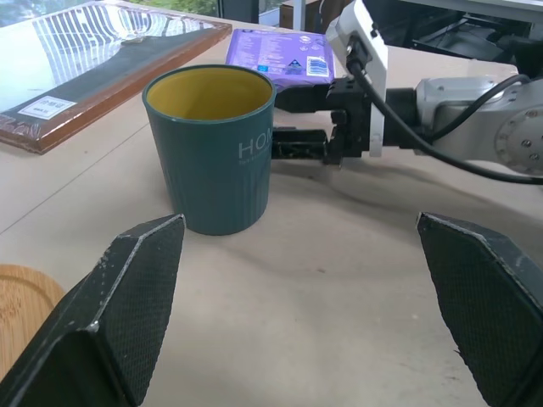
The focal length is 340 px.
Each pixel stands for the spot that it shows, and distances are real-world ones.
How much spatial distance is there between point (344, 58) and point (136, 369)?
0.221m

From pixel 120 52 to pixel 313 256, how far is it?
44.2 cm

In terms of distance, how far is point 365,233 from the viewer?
24.5cm

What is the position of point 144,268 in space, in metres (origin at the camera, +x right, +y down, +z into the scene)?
(-0.028, 0.014, 0.073)

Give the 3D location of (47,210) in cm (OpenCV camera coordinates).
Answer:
(-18.0, 0.5, 26.5)

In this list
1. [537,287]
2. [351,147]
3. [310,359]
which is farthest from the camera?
[351,147]

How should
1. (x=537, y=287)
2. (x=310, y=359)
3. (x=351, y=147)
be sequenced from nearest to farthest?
1. (x=537, y=287)
2. (x=310, y=359)
3. (x=351, y=147)

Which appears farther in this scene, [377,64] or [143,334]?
[377,64]

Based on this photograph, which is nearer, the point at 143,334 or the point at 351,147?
the point at 143,334

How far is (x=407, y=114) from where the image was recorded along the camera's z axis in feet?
0.823

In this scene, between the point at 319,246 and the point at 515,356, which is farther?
the point at 319,246

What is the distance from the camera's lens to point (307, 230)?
9.75 inches

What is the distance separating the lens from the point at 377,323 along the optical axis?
0.195 m

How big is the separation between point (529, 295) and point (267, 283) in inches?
6.47

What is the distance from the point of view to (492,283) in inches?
2.69

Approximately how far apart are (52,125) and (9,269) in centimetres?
18.6

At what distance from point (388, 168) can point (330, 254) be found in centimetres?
11.7

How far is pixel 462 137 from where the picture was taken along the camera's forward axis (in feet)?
0.782

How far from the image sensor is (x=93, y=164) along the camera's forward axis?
311 millimetres

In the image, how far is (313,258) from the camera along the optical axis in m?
0.229

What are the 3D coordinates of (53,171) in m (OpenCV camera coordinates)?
(-0.199, -0.030, 0.303)

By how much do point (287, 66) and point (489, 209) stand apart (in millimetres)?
271

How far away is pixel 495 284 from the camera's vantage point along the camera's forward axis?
2.65 inches
